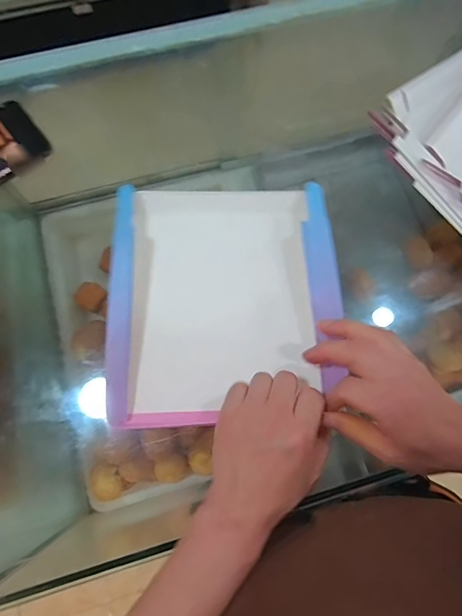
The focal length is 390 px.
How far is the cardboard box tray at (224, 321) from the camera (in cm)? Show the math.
Endpoints: (212, 192), (212, 424)
Actual span ~ 25.5 cm
Span in the image = 424 - 192 = 232 px
Depth = focal length * actual span / span in the image = 390 * 25.5 / 232 = 42.9 cm
